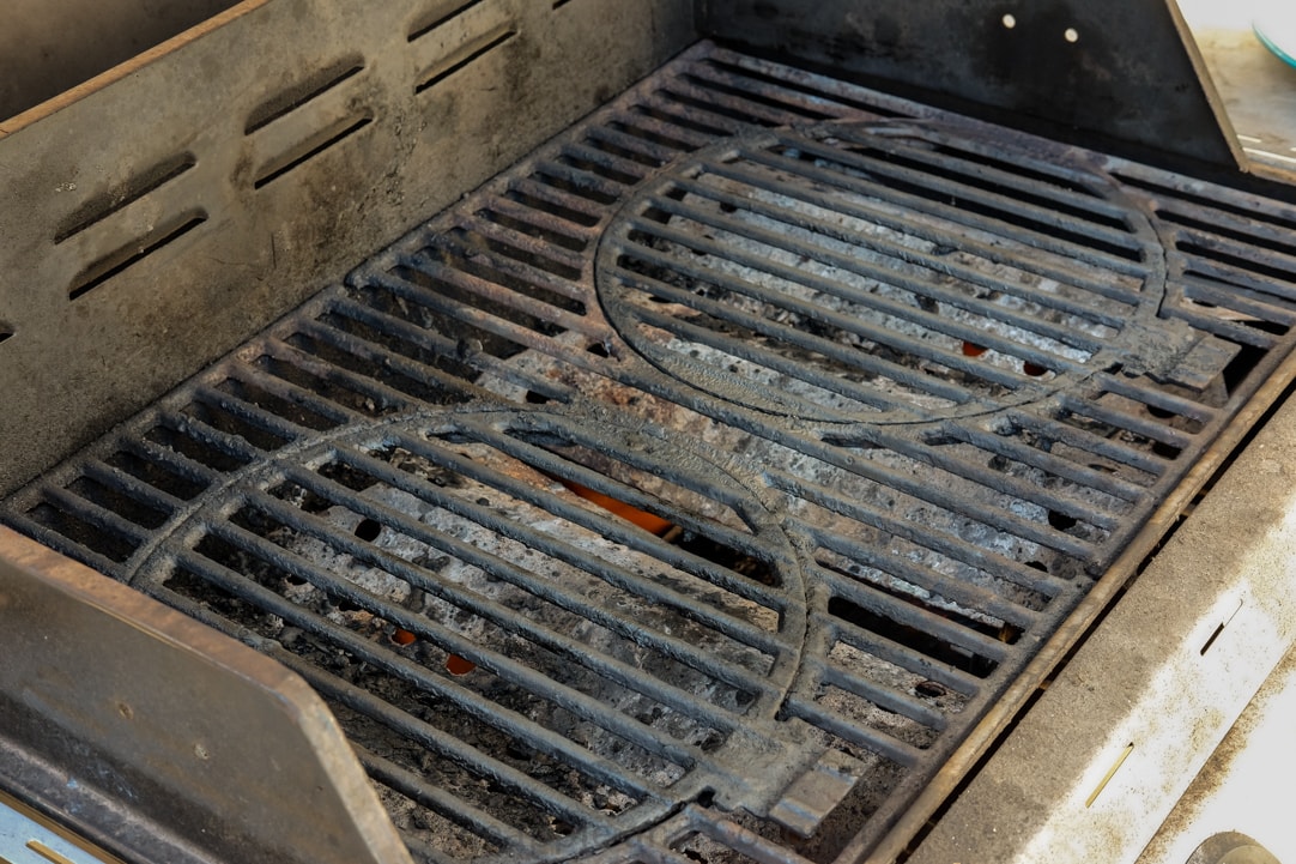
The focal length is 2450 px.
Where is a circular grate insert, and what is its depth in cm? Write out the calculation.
Location: (512, 617)
Endpoints: (164, 535), (787, 690)
Apparent span = √((787 - 164)² + (690 - 535)²) = 642 px
Actual span ≈ 28.5 cm
Distance = focal length · actual span / apparent span = 2450 · 28.5 / 642 = 108.8 cm
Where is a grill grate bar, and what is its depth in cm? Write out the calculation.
Location: (495, 657)
Endpoints: (250, 501), (709, 762)
Apparent span = √((709 - 250)² + (762 - 501)²) = 528 px
Actual span ≈ 22.4 cm
Distance = focal length · actual span / apparent span = 2450 · 22.4 / 528 = 103.9 cm
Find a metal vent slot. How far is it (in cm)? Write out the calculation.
Location: (125, 194)
Endpoints: (54, 235), (193, 155)
Apparent span = √((193 - 54)² + (235 - 155)²) = 160 px
Actual span ≈ 7.5 cm
Distance = focal length · actual span / apparent span = 2450 · 7.5 / 160 = 114.8 cm
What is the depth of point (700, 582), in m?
1.111
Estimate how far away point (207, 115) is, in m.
1.174
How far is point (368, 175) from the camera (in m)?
1.280
